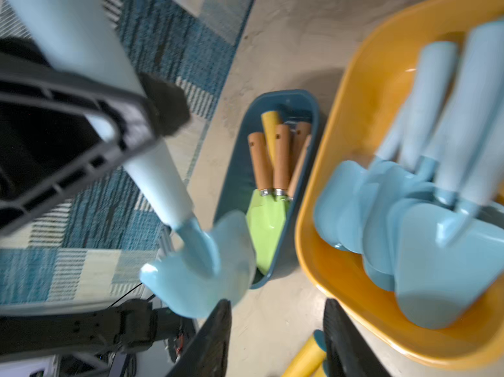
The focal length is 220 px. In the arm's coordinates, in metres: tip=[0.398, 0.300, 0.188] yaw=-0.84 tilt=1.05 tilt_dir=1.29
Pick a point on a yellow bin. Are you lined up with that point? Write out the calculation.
Yellow bin: at (451, 345)
Where the gripper would land if it went straight down: (389, 298)
Gap right in the image ≈ 0.042 m
Gap up in the image ≈ -0.023 m
Image right, in the arm's axes = (cos(yaw), sin(yaw)) = (cos(-0.84), sin(-0.84)) = (0.667, -0.745)
Image up, in the arm's axes = (-sin(yaw), cos(yaw)) = (0.745, 0.667)
Move = gap right × image right + gap up × image up = 0.042 × (0.667, -0.745) + (-0.023) × (0.745, 0.667) = (0.011, -0.047) m
Target = tip + move = (0.398, 0.300) + (0.011, -0.047) = (0.409, 0.253) m
Distance to move = √(0.011² + (-0.047)²) = 0.048 m
Lined up (within 0.02 m)? 0.048 ≥ 0.02, so no
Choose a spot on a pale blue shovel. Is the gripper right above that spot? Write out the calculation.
Pale blue shovel: at (455, 251)
Where the gripper would land if it went straight down: (389, 298)
Gap right in the image ≈ 0.056 m
Gap up in the image ≈ 0.034 m
Image right, in the arm's axes = (cos(yaw), sin(yaw)) = (cos(-0.84), sin(-0.84)) = (0.667, -0.745)
Image up, in the arm's axes = (-sin(yaw), cos(yaw)) = (0.745, 0.667)
Move = gap right × image right + gap up × image up = 0.056 × (0.667, -0.745) + 0.034 × (0.745, 0.667) = (0.063, -0.019) m
Target = tip + move = (0.398, 0.300) + (0.063, -0.019) = (0.461, 0.281) m
Distance to move = √(0.063² + (-0.019)²) = 0.066 m
Lined up (within 0.02 m)? 0.066 ≥ 0.02, so no
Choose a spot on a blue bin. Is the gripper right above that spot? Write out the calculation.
Blue bin: at (295, 104)
Where the gripper would land if it went straight down: (389, 298)
Gap right in the image ≈ -0.072 m
Gap up in the image ≈ 0.223 m
Image right, in the arm's axes = (cos(yaw), sin(yaw)) = (cos(-0.84), sin(-0.84)) = (0.667, -0.745)
Image up, in the arm's axes = (-sin(yaw), cos(yaw)) = (0.745, 0.667)
Move = gap right × image right + gap up × image up = -0.072 × (0.667, -0.745) + 0.223 × (0.745, 0.667) = (0.118, 0.202) m
Target = tip + move = (0.398, 0.300) + (0.118, 0.202) = (0.516, 0.502) m
Distance to move = √(0.118² + 0.202²) = 0.234 m
Lined up (within 0.02 m)? 0.234 ≥ 0.02, so no
